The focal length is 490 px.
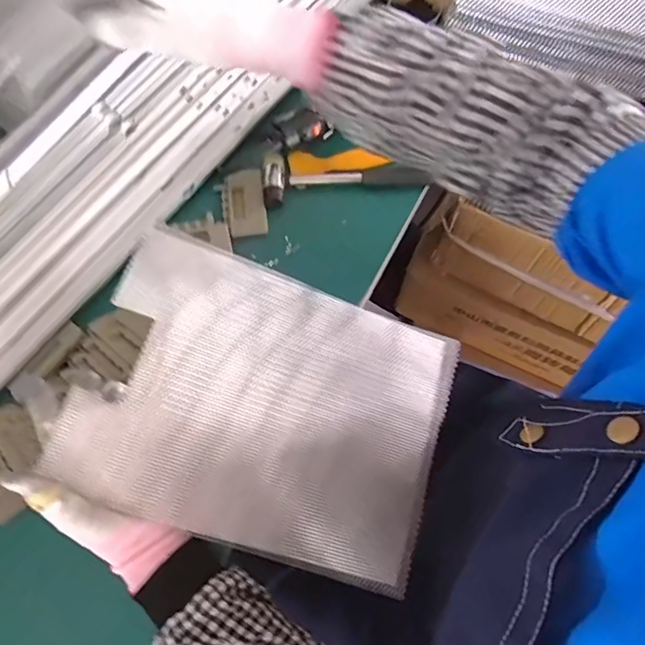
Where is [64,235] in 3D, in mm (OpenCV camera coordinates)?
(-274, -92, 517)

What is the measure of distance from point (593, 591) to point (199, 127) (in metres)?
0.558

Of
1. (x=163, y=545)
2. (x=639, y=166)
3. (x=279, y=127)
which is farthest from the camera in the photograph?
(x=279, y=127)

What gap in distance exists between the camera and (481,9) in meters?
0.572

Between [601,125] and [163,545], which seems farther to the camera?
[163,545]

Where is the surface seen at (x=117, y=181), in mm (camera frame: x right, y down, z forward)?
(-227, -156, 539)

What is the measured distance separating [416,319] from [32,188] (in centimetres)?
71.6

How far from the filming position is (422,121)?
14.56 inches

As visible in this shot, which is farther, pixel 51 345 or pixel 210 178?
pixel 210 178

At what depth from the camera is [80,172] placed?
1.721 ft

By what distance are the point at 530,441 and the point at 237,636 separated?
0.268 metres

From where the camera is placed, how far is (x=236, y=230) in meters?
0.553

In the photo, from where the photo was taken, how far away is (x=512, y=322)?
838mm

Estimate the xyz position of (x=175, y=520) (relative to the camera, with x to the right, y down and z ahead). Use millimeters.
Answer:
(-127, 171, 419)

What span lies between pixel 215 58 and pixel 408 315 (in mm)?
734

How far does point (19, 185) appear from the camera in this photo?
0.492 meters

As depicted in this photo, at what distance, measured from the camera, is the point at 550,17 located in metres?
0.553

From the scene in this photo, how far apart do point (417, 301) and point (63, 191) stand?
62.6 centimetres

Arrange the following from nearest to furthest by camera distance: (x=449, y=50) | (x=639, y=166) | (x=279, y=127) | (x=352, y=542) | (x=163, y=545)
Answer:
(x=639, y=166) → (x=449, y=50) → (x=163, y=545) → (x=352, y=542) → (x=279, y=127)

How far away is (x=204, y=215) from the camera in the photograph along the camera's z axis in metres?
0.545

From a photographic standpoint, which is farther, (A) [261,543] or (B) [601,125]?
(A) [261,543]

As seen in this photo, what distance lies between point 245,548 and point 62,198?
0.400 meters

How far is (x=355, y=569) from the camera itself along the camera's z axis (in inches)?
17.74
